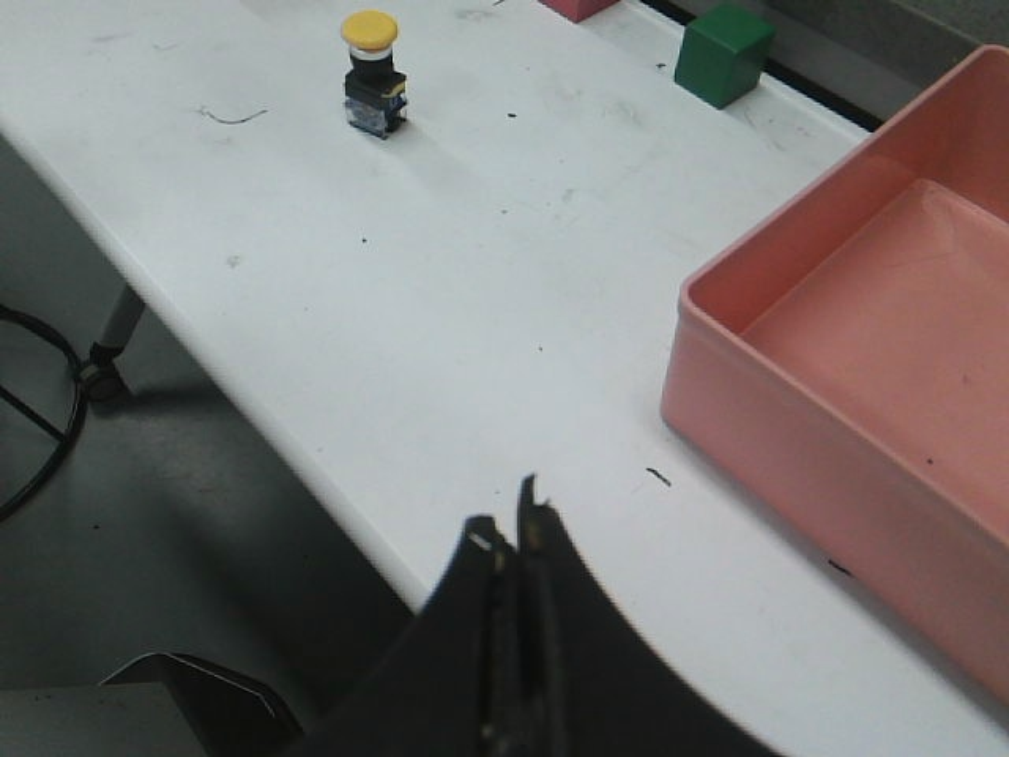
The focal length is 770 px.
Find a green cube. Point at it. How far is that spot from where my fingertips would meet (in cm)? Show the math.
Where the fingertips would meet: pixel (519, 573), depth: about 11.7 cm
Green cube: pixel (727, 43), depth: about 56.0 cm
Ahead = object depth - fingertip depth = 56.0 - 11.7 = 44.3 cm
Right of the fingertips: about 16.0 cm
Down from the fingertips: about -25.9 cm
Total distance = sqrt(ahead^2 + right^2 + down^2) = sqrt(44.3^2 + 16.0^2 + (-25.9)^2) = 53.8 cm
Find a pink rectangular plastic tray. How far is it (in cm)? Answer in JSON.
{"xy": [839, 366], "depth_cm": 45.3}
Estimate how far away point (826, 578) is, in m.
0.38
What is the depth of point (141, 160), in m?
0.53
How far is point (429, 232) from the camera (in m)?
0.51
